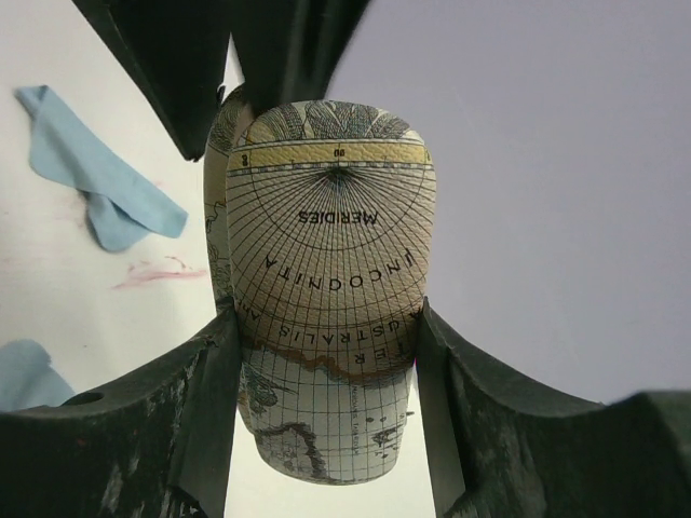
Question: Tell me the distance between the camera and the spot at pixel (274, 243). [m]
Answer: about 0.117 meters

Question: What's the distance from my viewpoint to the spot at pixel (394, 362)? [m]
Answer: about 0.132 meters

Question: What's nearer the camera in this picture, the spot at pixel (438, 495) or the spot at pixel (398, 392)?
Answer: the spot at pixel (438, 495)

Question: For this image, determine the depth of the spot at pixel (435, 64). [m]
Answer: about 0.680 meters

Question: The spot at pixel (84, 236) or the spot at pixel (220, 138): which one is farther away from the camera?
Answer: the spot at pixel (84, 236)

